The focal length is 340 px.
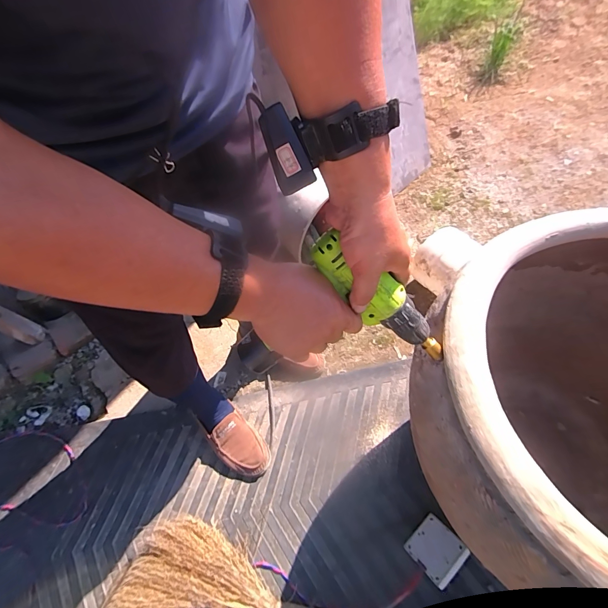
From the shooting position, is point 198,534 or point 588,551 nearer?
point 588,551

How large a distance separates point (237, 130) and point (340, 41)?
9.09 inches

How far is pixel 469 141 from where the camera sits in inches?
53.70

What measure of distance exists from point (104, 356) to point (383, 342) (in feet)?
2.475

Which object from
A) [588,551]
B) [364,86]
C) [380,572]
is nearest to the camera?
[364,86]

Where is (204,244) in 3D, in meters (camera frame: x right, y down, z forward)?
(-0.079, -0.047, 0.267)

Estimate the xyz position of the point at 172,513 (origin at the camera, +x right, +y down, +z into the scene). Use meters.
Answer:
(-0.283, 0.449, 0.722)

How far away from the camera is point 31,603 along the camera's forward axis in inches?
26.27

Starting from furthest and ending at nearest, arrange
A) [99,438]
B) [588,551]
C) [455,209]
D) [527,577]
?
[455,209] → [99,438] → [527,577] → [588,551]

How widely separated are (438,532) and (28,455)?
3.025ft

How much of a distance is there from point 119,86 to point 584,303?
815mm

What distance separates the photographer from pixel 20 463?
789 mm

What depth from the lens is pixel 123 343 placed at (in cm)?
52.3

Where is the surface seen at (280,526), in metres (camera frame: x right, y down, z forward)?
(-0.048, 0.463, 0.702)

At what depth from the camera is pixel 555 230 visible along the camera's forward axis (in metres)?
0.490

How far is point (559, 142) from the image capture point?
130.9 centimetres

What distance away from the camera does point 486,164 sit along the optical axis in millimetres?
1275

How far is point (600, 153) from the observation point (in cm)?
125.3

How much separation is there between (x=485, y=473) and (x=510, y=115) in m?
1.633

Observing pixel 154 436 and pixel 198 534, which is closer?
pixel 198 534

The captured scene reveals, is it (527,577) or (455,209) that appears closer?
(527,577)

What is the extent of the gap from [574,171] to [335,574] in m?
1.463

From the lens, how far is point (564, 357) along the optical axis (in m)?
0.710
